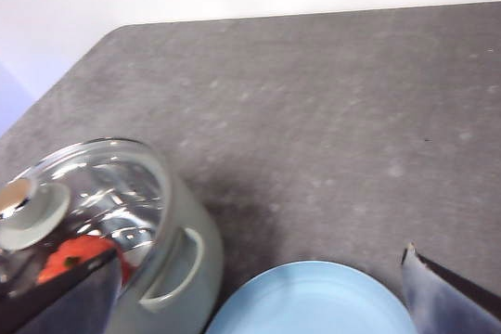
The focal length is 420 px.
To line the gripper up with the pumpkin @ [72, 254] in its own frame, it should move 18.0 centimetres left and 14.0 centimetres down.
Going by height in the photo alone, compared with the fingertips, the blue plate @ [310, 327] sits lower.
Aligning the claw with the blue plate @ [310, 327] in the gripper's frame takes 4.6 centimetres right and 20.1 centimetres down.
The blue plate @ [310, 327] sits 28.8 centimetres from the gripper's fingertips.
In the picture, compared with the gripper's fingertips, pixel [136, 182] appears higher.
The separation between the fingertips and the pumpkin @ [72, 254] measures 32.6 centimetres.
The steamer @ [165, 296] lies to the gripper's left.
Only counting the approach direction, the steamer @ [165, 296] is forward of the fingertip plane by 15.3 centimetres.
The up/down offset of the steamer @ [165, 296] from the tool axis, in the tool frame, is 12.9 centimetres down.
